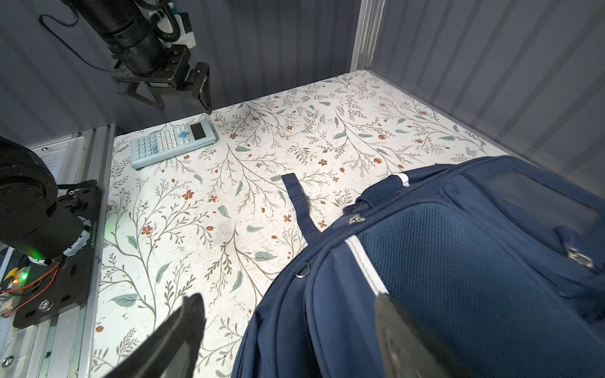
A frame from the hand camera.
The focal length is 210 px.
Is the gripper's horizontal pixel coordinate larger or smaller than the calculator's, when x is measured from the right edge of the camera image?
A: smaller
B: larger
A
If this photo were rotated 180 degrees, would the calculator end up right of centre?
A: yes
B: no
A
